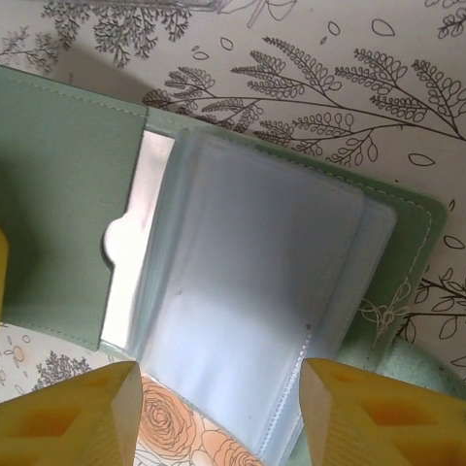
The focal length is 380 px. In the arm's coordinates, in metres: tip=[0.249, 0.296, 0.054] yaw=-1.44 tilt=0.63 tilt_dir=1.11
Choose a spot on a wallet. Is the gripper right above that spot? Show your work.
Wallet: at (63, 146)
Going straight down, the gripper lands at: (268, 338)
Gap right in the picture ≈ -0.075 m
Gap up in the picture ≈ 0.063 m
Picture right, in the arm's axes = (cos(yaw), sin(yaw)) = (cos(-1.44), sin(-1.44)) = (0.130, -0.991)
Picture up, in the arm's axes = (-sin(yaw), cos(yaw)) = (0.991, 0.130)
Move = gap right × picture right + gap up × picture up = -0.075 × (0.130, -0.991) + 0.063 × (0.991, 0.130) = (0.053, 0.083) m
New position = tip + move = (0.249, 0.296) + (0.053, 0.083) = (0.302, 0.379) m
Length of the move = √(0.053² + 0.083²) = 0.098 m
Lined up (within 0.02 m)? 0.098 ≥ 0.02, so no
